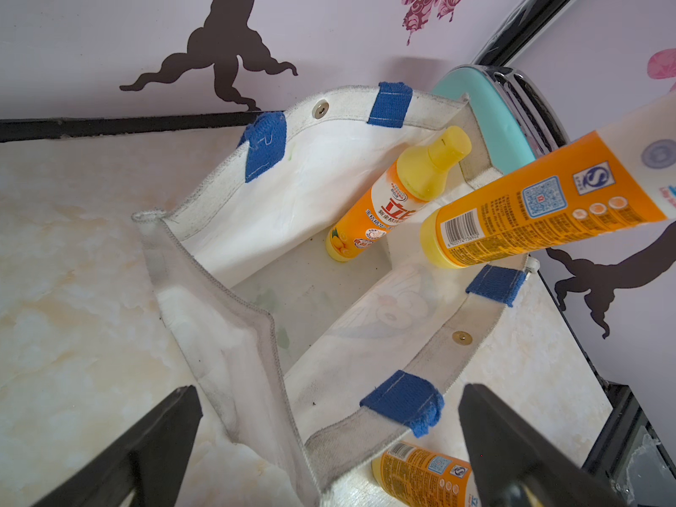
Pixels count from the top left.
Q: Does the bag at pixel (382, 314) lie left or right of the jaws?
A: right
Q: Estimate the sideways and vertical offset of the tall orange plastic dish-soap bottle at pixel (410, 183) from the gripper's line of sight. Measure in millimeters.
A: 81 mm right and 12 mm up
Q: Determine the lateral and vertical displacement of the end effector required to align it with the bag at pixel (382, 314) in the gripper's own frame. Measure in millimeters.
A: 50 mm right and 80 mm down
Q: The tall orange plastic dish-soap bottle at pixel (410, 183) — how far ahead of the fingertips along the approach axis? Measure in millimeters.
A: 206 mm
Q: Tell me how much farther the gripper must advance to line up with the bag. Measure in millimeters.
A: 138 mm
